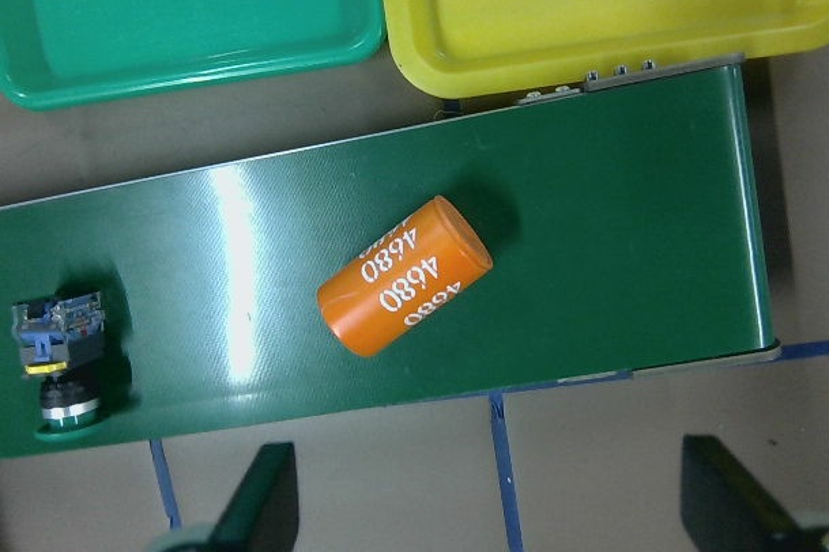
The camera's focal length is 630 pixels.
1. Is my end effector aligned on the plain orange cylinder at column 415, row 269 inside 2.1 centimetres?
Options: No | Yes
No
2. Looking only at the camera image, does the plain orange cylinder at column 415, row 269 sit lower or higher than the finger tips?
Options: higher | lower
higher
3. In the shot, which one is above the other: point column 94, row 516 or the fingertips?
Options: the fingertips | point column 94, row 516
the fingertips
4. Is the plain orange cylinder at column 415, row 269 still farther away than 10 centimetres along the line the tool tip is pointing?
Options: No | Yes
Yes
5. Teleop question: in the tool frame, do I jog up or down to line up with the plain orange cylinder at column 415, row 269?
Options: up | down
up
